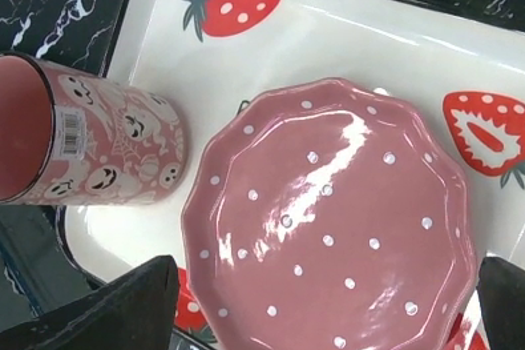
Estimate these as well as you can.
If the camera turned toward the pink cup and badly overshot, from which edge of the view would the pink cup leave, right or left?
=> Right
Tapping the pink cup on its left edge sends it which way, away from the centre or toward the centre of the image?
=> Toward the centre
